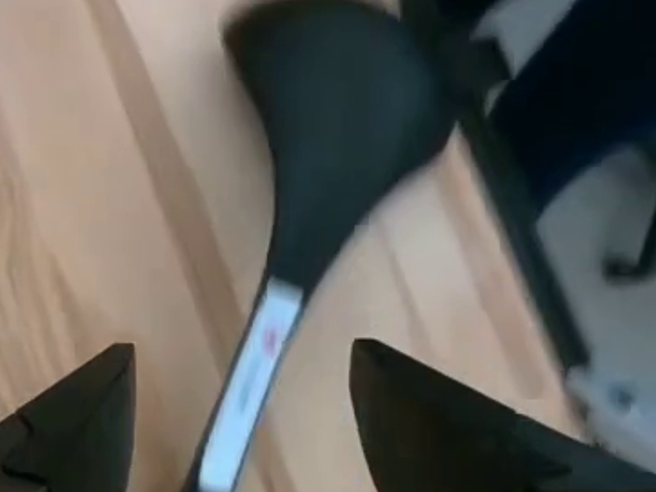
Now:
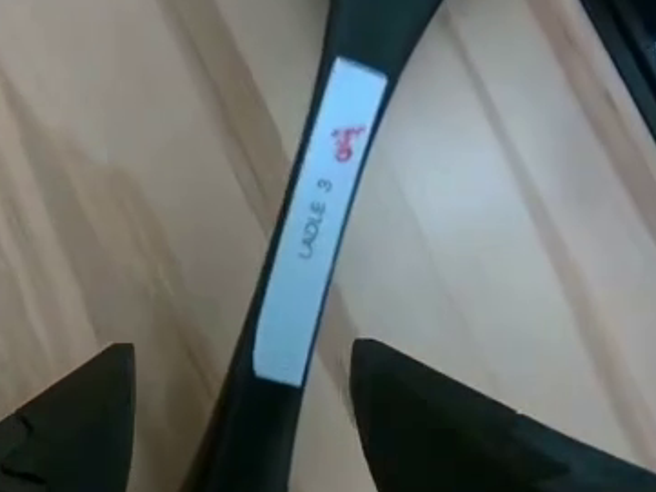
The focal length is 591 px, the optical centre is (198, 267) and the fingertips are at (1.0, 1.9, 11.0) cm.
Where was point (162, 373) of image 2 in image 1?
[144, 476]
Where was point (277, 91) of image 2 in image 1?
[240, 272]
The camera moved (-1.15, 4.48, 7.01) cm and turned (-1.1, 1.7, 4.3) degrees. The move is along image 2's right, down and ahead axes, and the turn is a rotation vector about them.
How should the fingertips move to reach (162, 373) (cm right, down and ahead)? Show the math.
Same point in image 1: (144, 476)
Lens distortion: small
Without the rotation = (144, 476) rotated by (1.1, -1.7, -4.3) degrees = (142, 468)
Parallax in y = 468 - 373 = 95 px
Pixels from centre = 468 - 267 = 201 px
Depth = (focal length * move down - pixels from centre * move ahead) / parallax = (591 * 4.48 - 201 * 7.01) / 95 = (2647.68 - 1409.01) / 95 = 1238.67 / 95 = 13.0 cm
Right of the camera = (x - centre x) * depth / focal length = (162 - 198) * 13.0 / 591 = -0.8 cm
Down from the camera = (y - centre y) * depth / focal length = (373 - 267) * 13.0 / 591 = 2.3 cm
Offset = (right, down, depth) - fingertips = (-0.8, 2.3, 13.0) - (1.0, 1.9, 11.0) = (-1.8, 0.4, 2.0) cm
Between the fingers? no
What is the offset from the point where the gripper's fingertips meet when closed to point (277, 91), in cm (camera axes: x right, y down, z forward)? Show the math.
Same point in image 1: (240, 272)
Lens distortion: small
Without the rotation = (240, 272) rotated by (1.1, -1.7, -4.3) degrees = (222, 258)
Parallax in y = 258 - 91 = 167 px
Pixels from centre = 258 - 267 = -9 px
Depth = (focal length * move down - pixels from centre * move ahead) / parallax = (591 * 4.48 - (-9) * 7.01) / 167 = (2647.68 - (-63.09)) / 167 = 2710.77 / 167 = 16.2 cm
Right of the camera = (x - centre x) * depth / focal length = (277 - 198) * 16.2 / 591 = 2.2 cm
Down from the camera = (y - centre y) * depth / focal length = (91 - 267) * 16.2 / 591 = -4.8 cm
Offset = (right, down, depth) - fingertips = (2.2, -4.8, 16.2) - (1.0, 1.9, 11.0) = (1.2, -6.7, 5.2) cm
Between the fingers? no
